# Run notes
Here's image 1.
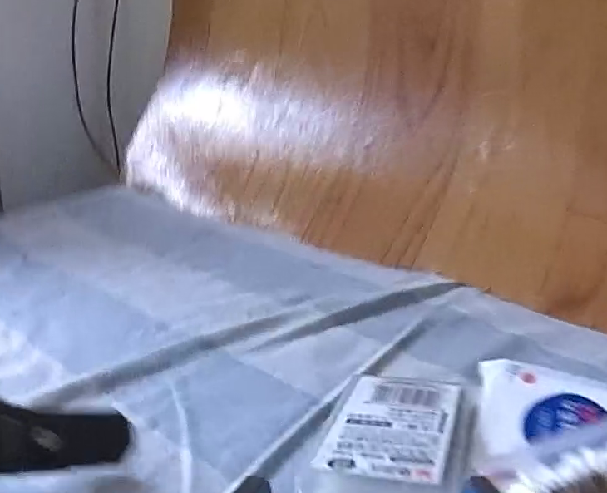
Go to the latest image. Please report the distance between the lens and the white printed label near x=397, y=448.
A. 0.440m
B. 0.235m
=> B
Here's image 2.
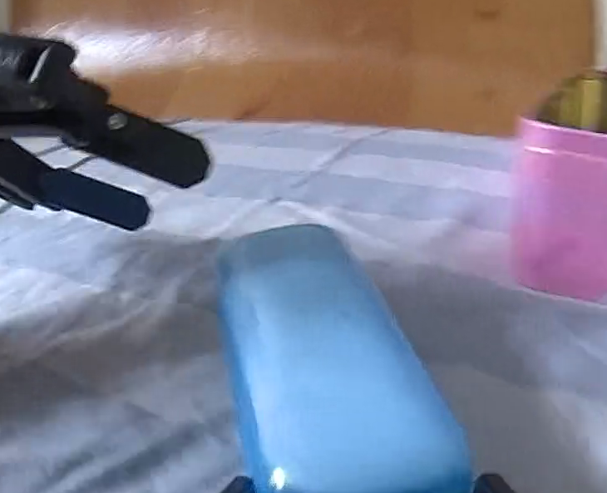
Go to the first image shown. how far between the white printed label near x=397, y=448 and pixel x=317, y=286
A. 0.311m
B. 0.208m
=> B
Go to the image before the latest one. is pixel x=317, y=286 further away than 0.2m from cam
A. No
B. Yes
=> B
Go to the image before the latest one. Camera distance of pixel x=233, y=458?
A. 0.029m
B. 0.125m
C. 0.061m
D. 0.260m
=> D
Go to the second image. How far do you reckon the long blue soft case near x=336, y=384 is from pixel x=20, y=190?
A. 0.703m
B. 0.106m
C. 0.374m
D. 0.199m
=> D
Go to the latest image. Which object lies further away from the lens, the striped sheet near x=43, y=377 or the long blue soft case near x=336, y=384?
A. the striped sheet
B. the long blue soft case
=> A
